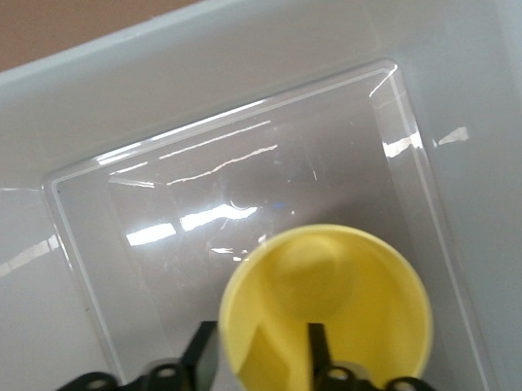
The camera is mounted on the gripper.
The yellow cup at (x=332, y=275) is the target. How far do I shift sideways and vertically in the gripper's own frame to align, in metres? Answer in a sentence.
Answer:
Go 0.036 m to the right and 0.026 m up.
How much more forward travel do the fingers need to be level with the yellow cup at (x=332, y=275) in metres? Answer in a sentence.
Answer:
I'd say 0.041 m.
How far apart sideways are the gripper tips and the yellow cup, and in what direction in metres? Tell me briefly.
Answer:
Probably 0.036 m to the right.
